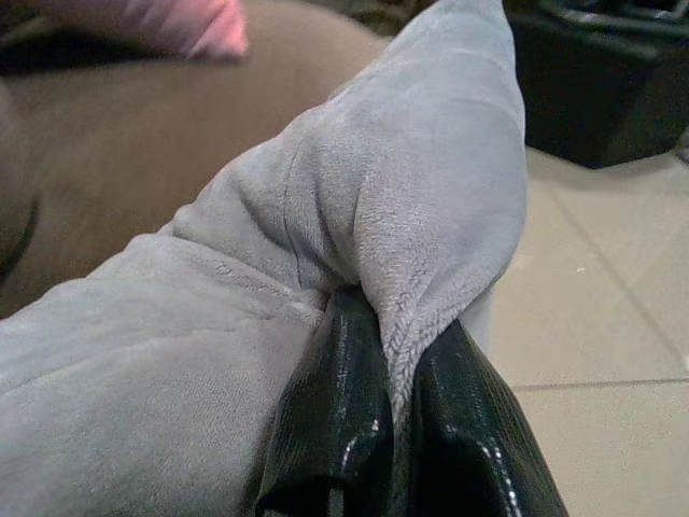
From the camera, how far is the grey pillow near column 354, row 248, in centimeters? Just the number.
9.0

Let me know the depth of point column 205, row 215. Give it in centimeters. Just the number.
13.8

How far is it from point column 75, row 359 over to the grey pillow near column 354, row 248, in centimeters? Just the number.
6.1

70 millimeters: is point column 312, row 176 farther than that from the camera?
yes

